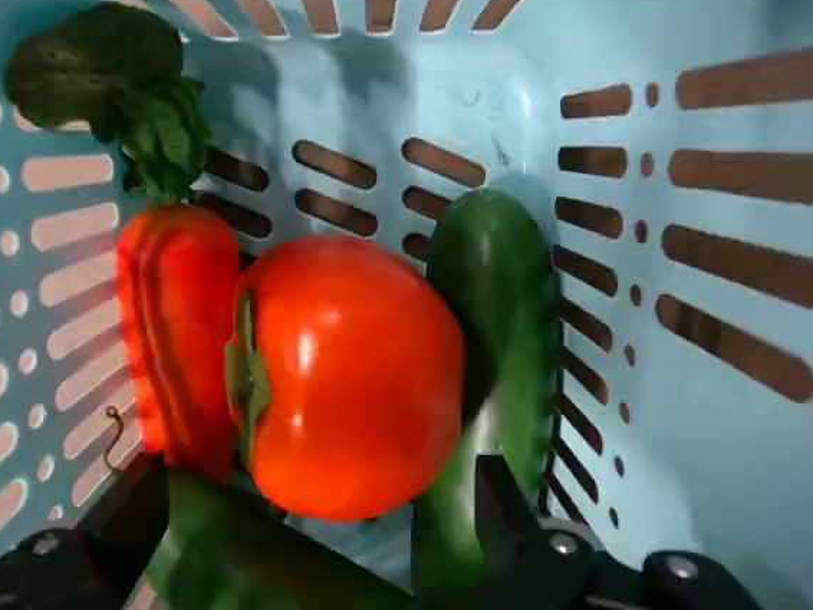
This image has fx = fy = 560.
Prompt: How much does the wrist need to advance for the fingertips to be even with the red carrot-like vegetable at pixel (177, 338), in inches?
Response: 1.3

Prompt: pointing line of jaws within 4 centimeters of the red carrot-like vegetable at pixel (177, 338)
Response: No.

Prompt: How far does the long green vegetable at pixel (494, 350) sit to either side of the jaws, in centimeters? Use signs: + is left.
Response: -5.4

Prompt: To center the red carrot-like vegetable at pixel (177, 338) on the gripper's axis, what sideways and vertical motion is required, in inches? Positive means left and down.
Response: [2.0, -1.1]

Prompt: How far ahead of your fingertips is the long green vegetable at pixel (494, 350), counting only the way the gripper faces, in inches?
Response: 1.2

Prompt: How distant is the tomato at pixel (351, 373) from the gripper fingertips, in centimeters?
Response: 2.8

